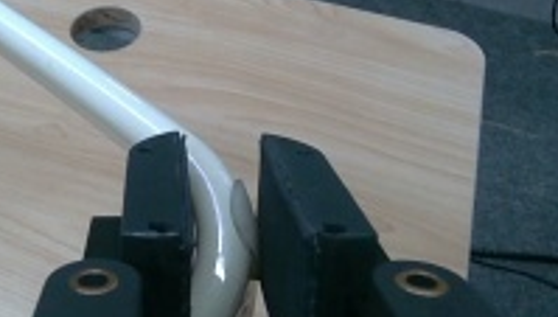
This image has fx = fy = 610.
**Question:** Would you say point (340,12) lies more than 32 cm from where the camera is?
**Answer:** yes

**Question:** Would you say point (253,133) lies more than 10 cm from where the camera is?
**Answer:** yes

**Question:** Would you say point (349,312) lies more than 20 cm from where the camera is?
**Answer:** no

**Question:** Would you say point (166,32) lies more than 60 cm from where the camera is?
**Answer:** no

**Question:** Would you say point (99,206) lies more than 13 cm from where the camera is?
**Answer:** yes

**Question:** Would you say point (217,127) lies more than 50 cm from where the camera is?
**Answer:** no

